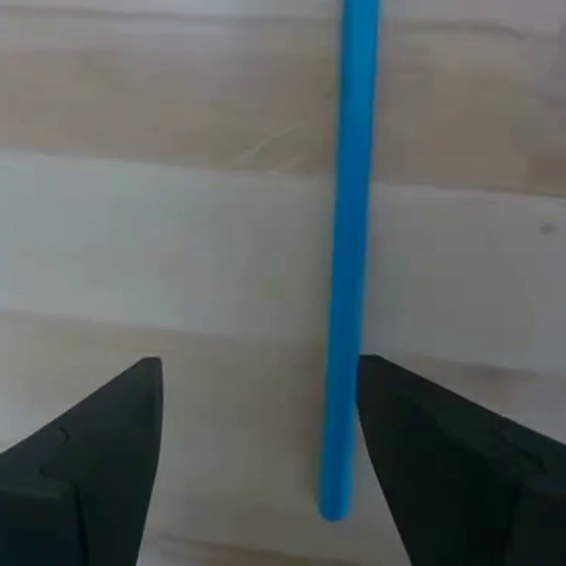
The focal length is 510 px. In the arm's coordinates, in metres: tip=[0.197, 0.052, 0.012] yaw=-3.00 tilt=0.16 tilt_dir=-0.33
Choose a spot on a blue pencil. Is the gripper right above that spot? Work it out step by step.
Blue pencil: pixel (351, 236)
Spot straight below the gripper: (265, 326)
Offset right in the image ≈ 0.020 m
Offset up in the image ≈ 0.025 m
Image right, in the arm's axes = (cos(yaw), sin(yaw)) = (cos(-3.00), sin(-3.00)) = (-0.990, -0.141)
Image up, in the arm's axes = (-sin(yaw), cos(yaw)) = (0.141, -0.990)
Move = offset right * image right + offset up * image up = 0.020 * (-0.990, -0.141) + 0.025 * (0.141, -0.990) = (-0.016, -0.028) m
Goal = tip + move = (0.197, 0.052) + (-0.016, -0.028) = (0.181, 0.024) m
Length of the move = sqrt((-0.016)^2 + (-0.028)^2) = 0.032 m
Lined up (within 0.02 m)? 0.032 >= 0.02, so no
